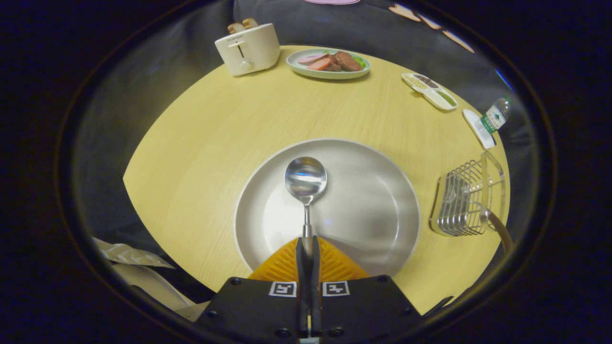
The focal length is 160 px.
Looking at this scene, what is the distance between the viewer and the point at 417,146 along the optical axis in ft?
0.713

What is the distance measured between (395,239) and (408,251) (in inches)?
1.10

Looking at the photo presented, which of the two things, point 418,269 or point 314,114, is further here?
point 314,114

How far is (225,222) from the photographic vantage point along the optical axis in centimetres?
18.5

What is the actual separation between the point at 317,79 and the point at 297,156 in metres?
0.247

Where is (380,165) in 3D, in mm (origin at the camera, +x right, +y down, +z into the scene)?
(93, -11, 181)

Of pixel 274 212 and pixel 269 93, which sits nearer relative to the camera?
pixel 274 212

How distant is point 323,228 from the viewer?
169mm

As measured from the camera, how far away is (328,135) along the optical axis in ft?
0.761

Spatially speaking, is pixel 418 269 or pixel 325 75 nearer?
pixel 418 269

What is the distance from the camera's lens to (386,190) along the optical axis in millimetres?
180

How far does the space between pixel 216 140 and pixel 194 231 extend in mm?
181

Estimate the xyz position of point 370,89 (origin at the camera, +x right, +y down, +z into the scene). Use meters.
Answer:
(0.138, -0.209, 0.278)

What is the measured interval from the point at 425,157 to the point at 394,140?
0.066 meters

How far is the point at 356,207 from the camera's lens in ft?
0.586

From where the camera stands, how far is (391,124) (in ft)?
0.775

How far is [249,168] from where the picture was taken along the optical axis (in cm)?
21.6

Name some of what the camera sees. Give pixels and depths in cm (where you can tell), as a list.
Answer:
- wire cutlery holder (467, 200)
- metal spoon (305, 180): 17.0 cm
- round wooden table (201, 143): 24.4 cm
- white toaster (248, 47)
- divided condiment tray (429, 89)
- large white plate (373, 205): 17.7 cm
